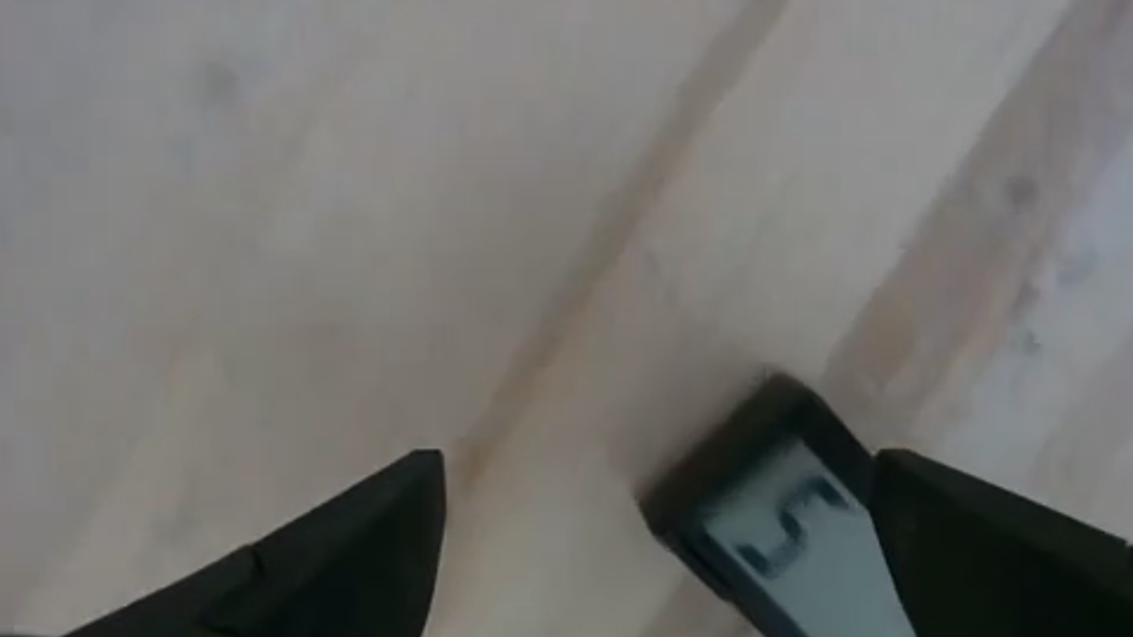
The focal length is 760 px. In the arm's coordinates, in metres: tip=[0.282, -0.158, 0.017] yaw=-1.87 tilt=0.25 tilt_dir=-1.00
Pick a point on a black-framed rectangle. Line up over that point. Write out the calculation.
Black-framed rectangle: pixel (793, 558)
Spot straight below the gripper: (621, 430)
Gap right in the image ~ 0.026 m
Gap up in the image ~ -0.019 m
Image right, in the arm's axes = (cos(yaw), sin(yaw)) = (cos(-1.87), sin(-1.87)) = (-0.295, -0.956)
Image up, in the arm's axes = (-sin(yaw), cos(yaw)) = (0.956, -0.295)
Move = gap right * image right + gap up * image up = 0.026 * (-0.295, -0.956) + (-0.019) * (0.956, -0.295) = (-0.026, -0.019) m
Goal = tip + move = (0.282, -0.158) + (-0.026, -0.019) = (0.256, -0.177) m
Distance to move = sqrt((-0.026)**2 + (-0.019)**2) = 0.032 m
Lined up before moving (within 0.02 m)? 0.032 >= 0.02, so no
